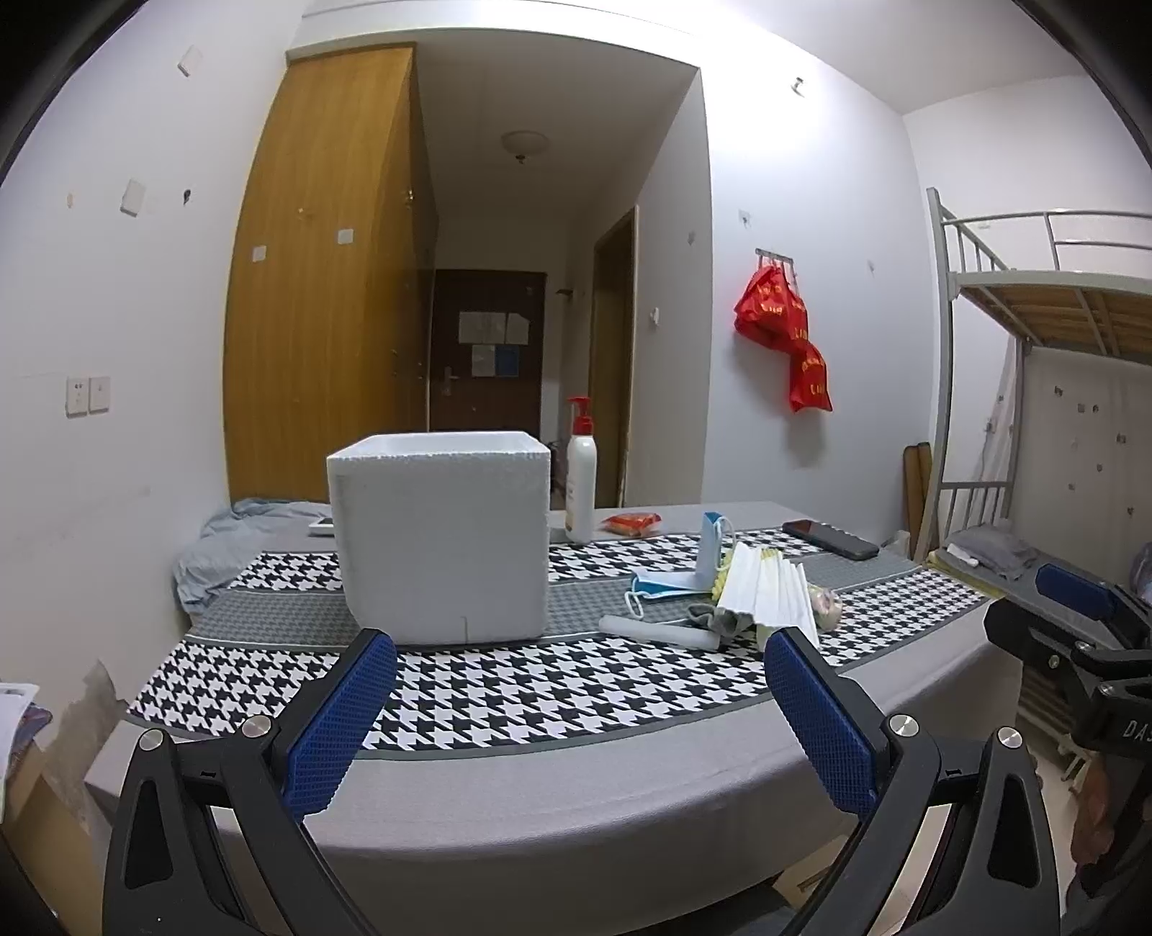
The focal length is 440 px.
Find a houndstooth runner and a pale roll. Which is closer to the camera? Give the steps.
Houndstooth runner: pixel (505, 692), depth ≈ 29.8 cm
Pale roll: pixel (659, 632), depth ≈ 37.2 cm
Depths: 29.8 < 37.2
Closer: houndstooth runner
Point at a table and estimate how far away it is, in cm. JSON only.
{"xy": [577, 814], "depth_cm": 19.4}
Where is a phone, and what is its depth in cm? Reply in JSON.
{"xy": [830, 538], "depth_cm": 61.7}
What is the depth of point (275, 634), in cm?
32.8
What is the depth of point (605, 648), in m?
0.36
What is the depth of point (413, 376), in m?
2.85
